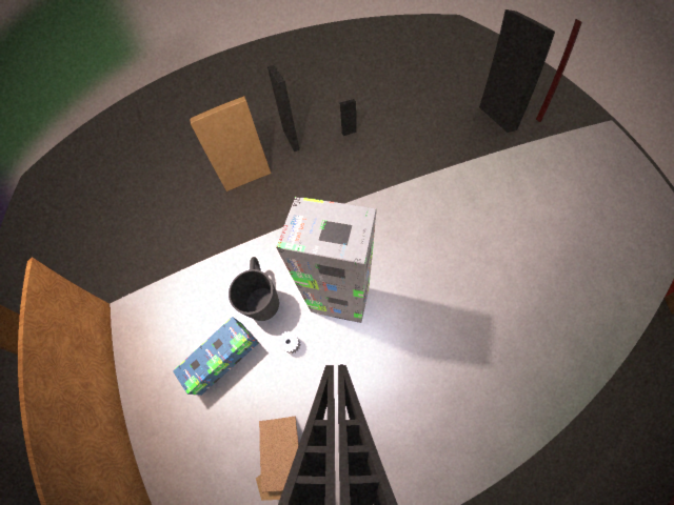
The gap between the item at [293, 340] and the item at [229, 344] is 3.9 centimetres.
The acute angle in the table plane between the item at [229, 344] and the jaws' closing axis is 44°.
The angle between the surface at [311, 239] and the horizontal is 0°.
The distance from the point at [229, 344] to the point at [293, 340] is 10.2 centimetres.
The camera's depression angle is 62°.
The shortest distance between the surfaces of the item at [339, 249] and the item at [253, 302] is 5.0 centimetres.
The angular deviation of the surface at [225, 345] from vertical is 90°.
